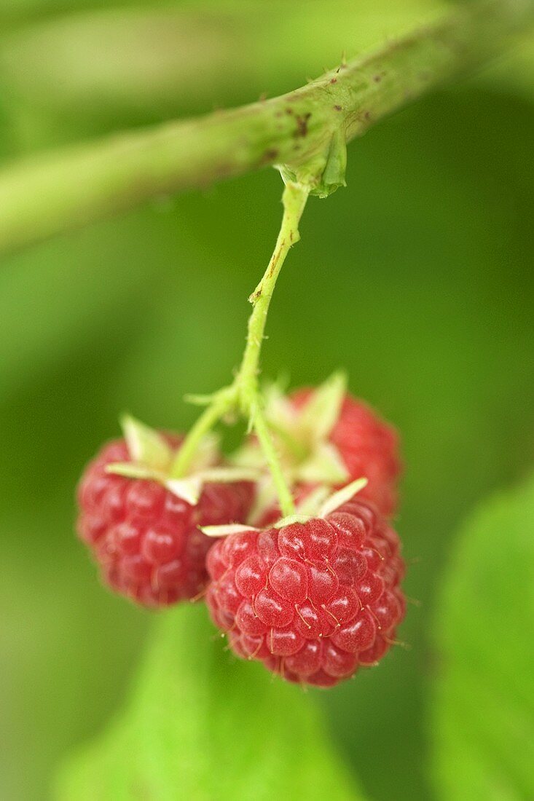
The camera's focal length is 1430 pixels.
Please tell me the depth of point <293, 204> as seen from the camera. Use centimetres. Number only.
10.8
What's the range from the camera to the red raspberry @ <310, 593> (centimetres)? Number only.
12.6
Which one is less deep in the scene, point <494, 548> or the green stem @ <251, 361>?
green stem @ <251, 361>
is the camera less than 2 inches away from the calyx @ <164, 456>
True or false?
false
